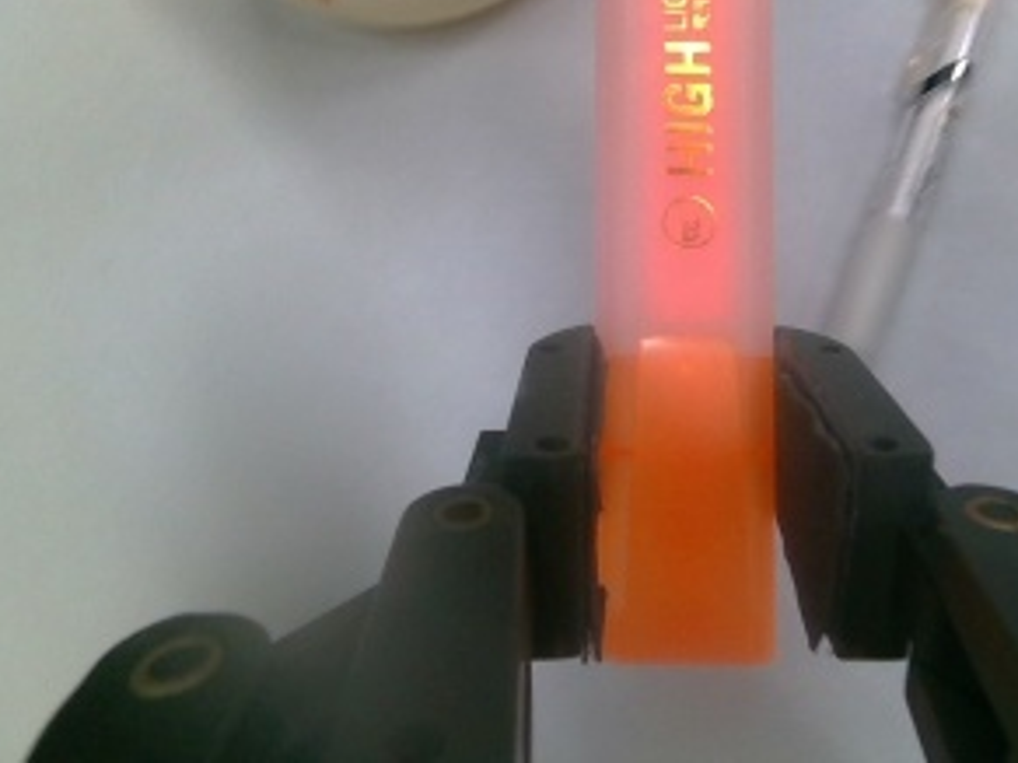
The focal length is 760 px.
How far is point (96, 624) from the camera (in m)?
0.15
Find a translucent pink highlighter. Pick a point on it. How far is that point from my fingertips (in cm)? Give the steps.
Where the fingertips would meet: pixel (674, 386), depth ≈ 11.2 cm
Translucent pink highlighter: pixel (680, 187), depth ≈ 8.4 cm
Forward = object depth − fingertip depth = 8.4 − 11.2 = -2.8 cm
Right of the fingertips ≈ -0.2 cm
Down from the fingertips ≈ -2.4 cm
Distance = √(forward² + right² + down²) = √((-2.8)² + (-0.2)² + (-2.4)²) = 3.7 cm
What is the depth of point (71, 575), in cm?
15.7
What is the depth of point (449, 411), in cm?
16.3
